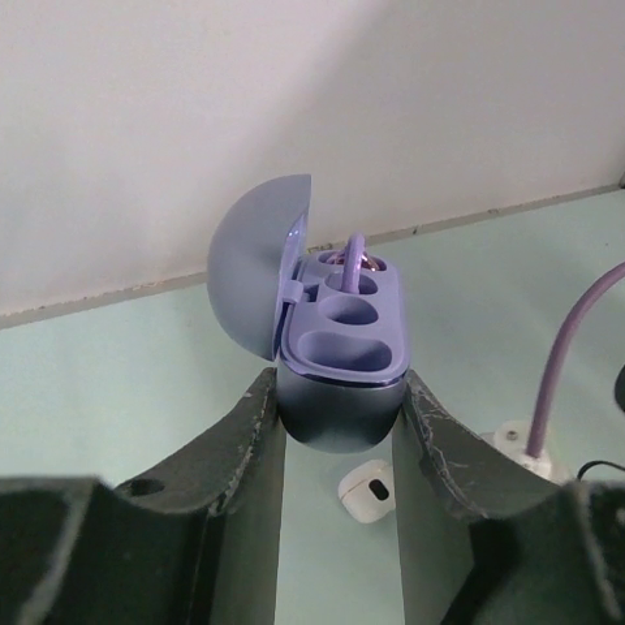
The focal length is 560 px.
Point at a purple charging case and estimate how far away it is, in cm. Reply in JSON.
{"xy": [330, 332], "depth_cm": 11.4}
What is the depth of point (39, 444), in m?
0.474
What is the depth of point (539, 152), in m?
0.776
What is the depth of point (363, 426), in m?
0.105
